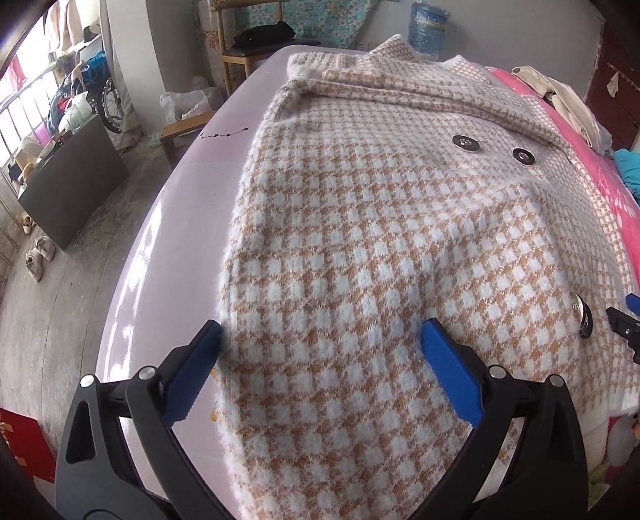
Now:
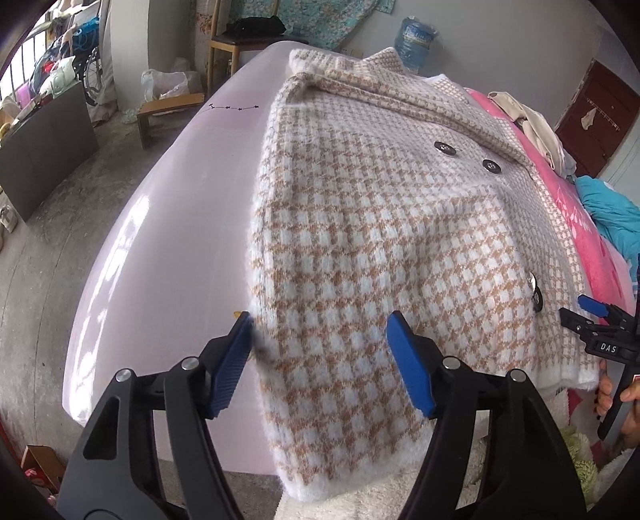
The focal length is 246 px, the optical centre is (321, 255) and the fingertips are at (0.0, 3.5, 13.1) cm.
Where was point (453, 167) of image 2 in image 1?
[475, 167]
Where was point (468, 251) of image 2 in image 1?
[496, 278]
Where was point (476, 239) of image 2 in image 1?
[506, 260]
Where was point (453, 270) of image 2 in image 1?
[474, 308]
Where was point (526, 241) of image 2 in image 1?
[570, 247]
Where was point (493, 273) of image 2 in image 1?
[529, 305]
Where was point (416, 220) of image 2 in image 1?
[421, 251]
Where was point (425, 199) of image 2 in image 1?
[436, 219]
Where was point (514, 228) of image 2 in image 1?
[555, 235]
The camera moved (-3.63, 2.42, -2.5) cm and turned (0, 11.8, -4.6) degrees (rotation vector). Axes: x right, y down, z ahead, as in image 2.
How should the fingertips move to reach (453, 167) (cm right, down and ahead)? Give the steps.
In image 1: (475, 167)
Lens distortion: too large to triangulate
Estimated depth ≈ 19.9 cm
Right of the camera ≈ 12.4 cm
Down from the camera ≈ -8.4 cm
Offset = (right, down, depth) - fingertips = (12.4, -8.4, 19.9) - (0.0, 3.5, 13.1) = (12.4, -11.9, 6.8) cm
Between the fingers? no
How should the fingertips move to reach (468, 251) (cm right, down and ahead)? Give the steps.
In image 1: (496, 278)
Lens distortion: large, but it mostly cancels out here
Corrected for the turn = (496, 278) rotated by (0, -11.8, 4.6) degrees = (427, 286)
Disparity in x = 427 - 468 = -41 px
Pixels from centre = 427 - 321 = 106 px
Depth = (focal length · move right - pixels from centre · move ahead) / disparity = (246 · (-3.63) - 106 · (-2.5)) / (-41) = (-892.98 - (-265)) / (-41) = -627.98 / (-41) = 15.3 cm
Right of the camera ≈ 10.4 cm
Down from the camera ≈ -0.3 cm
Offset = (right, down, depth) - fingertips = (10.4, -0.3, 15.3) - (0.0, 3.5, 13.1) = (10.4, -3.8, 2.2) cm
Between the fingers? no
